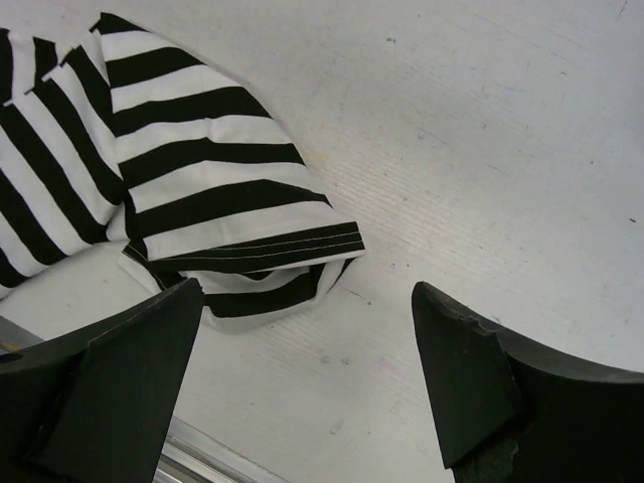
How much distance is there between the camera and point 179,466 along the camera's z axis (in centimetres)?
31.7

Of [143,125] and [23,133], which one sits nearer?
[143,125]

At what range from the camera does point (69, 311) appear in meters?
0.321

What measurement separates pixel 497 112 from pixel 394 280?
0.483 ft

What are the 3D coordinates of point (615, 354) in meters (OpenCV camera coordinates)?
(0.215, 0.079, 0.286)

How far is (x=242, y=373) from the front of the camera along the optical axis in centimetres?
31.0

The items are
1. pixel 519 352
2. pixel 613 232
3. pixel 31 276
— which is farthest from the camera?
pixel 31 276

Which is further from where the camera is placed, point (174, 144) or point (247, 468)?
point (247, 468)

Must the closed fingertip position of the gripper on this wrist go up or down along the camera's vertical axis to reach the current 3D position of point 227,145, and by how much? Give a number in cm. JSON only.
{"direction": "up", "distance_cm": 8.5}

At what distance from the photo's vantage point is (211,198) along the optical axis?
0.254m

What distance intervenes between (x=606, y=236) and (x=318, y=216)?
0.213 meters

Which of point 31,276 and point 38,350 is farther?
point 31,276

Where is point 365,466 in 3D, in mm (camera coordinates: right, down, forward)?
(34, 169, 302)

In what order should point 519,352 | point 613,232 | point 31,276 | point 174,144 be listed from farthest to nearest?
point 31,276 → point 613,232 → point 174,144 → point 519,352

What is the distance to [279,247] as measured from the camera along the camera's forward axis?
9.93 inches

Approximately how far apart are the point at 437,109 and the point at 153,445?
28.0cm

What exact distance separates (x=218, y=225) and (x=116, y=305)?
13.2 centimetres

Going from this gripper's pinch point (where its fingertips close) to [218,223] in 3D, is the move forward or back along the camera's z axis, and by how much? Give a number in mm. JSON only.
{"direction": "forward", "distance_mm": 107}

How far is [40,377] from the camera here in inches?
2.58

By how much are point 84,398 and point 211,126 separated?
0.732 ft

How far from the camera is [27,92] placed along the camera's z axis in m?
0.320

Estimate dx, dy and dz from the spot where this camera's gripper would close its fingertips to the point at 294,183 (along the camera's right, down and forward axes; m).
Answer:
(-0.013, -0.060, 0.120)

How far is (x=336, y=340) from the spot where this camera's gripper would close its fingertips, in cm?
16.4

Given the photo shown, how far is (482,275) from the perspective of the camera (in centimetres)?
29.4

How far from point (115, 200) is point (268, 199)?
0.420 ft

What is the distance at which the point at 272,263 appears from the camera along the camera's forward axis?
0.251 meters

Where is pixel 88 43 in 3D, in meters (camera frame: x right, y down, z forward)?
(-0.187, -0.162, 0.311)
